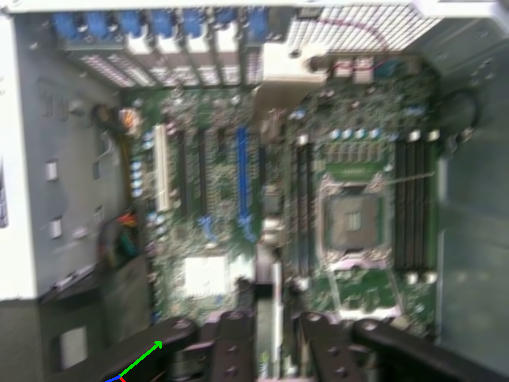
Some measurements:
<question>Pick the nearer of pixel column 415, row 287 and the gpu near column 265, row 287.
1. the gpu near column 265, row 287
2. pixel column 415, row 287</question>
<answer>1</answer>
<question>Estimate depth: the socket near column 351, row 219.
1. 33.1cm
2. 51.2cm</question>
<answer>1</answer>
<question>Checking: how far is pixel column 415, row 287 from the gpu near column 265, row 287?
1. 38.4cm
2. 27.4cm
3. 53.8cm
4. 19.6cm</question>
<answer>2</answer>
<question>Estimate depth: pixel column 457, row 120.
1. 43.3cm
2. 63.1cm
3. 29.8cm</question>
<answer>3</answer>
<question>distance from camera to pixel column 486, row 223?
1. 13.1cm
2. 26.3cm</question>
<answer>2</answer>
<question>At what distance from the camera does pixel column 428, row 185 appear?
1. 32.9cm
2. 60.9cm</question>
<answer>1</answer>
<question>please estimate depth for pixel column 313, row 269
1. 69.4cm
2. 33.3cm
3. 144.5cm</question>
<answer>2</answer>
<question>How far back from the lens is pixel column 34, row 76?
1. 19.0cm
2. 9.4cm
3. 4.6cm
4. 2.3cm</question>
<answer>1</answer>
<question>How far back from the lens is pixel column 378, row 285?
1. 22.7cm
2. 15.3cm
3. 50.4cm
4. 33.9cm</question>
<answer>4</answer>
